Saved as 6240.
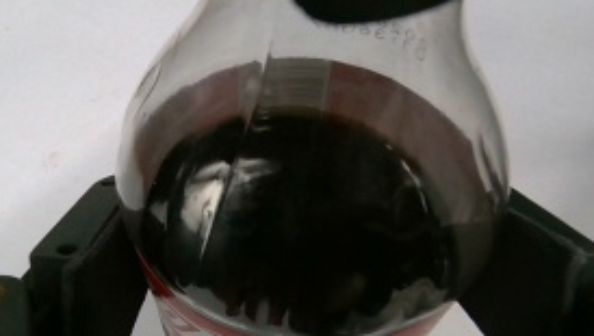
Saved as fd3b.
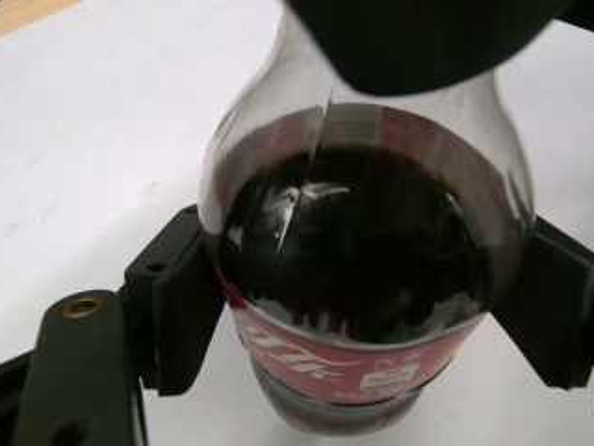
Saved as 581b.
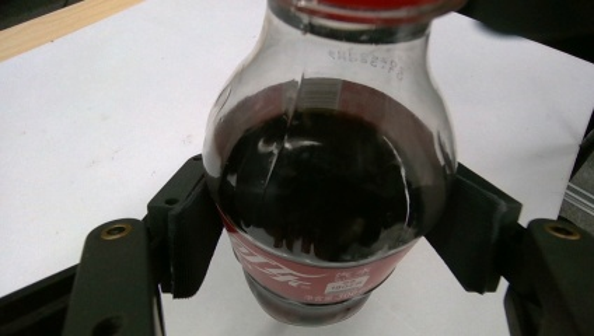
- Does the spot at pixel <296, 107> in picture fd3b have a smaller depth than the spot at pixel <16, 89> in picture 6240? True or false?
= True.
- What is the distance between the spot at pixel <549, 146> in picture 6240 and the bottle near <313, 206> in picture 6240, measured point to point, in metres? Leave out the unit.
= 0.261
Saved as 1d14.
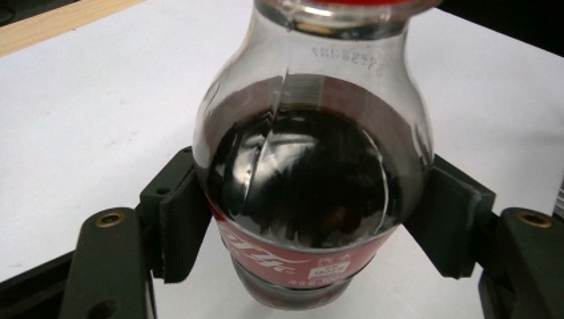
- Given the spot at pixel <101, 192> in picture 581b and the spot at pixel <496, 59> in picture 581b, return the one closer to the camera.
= spot at pixel <101, 192> in picture 581b
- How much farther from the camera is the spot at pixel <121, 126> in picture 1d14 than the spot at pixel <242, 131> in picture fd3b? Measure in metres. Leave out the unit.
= 0.185
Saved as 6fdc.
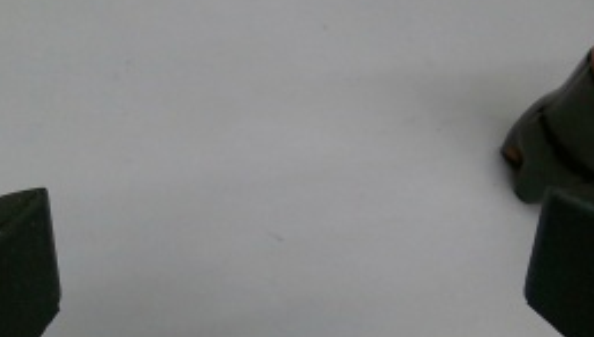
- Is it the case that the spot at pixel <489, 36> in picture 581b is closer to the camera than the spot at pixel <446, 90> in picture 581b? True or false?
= False.
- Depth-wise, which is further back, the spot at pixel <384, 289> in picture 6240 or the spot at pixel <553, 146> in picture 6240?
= spot at pixel <553, 146> in picture 6240
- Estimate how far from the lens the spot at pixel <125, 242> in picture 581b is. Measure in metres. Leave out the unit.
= 0.066
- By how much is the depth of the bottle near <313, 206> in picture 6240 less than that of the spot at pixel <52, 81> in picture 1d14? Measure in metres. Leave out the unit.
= 0.219
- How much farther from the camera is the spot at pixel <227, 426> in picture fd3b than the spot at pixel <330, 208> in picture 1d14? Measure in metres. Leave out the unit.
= 0.114
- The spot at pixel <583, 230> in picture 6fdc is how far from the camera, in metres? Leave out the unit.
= 0.087
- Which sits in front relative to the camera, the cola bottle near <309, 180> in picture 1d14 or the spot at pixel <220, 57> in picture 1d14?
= cola bottle near <309, 180> in picture 1d14
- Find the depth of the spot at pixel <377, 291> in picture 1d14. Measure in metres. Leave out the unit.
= 0.194
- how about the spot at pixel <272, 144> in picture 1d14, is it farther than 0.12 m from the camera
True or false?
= False.
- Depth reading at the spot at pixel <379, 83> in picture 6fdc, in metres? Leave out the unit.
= 0.274
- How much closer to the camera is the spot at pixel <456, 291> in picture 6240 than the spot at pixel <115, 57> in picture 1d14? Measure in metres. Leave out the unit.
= 0.233
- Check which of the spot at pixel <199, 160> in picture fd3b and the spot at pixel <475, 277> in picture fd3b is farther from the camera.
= spot at pixel <199, 160> in picture fd3b
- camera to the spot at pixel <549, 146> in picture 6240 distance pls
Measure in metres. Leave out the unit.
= 0.283
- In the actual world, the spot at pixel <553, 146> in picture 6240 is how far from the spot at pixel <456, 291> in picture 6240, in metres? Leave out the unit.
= 0.241
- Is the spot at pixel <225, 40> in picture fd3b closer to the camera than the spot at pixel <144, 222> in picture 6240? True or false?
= False.
